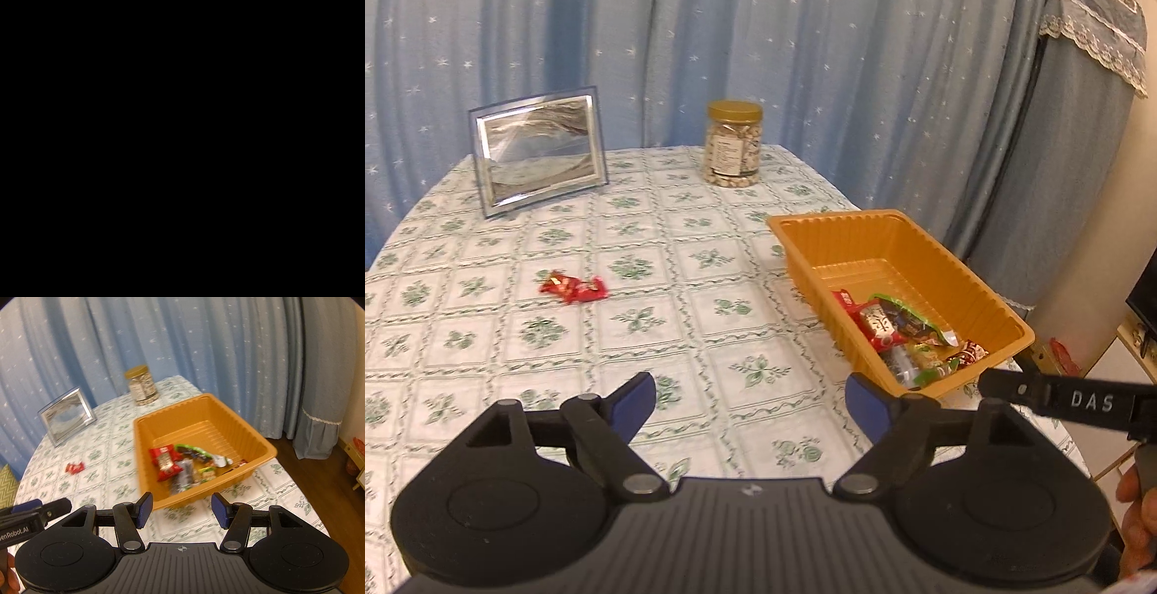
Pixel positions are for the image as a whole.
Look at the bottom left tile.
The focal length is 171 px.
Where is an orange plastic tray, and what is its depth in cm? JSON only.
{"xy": [205, 398], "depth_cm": 42.0}
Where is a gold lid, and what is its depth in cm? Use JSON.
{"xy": [136, 371], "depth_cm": 54.2}
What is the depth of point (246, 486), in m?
0.278
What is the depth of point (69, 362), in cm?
66.2
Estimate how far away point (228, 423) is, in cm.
34.8
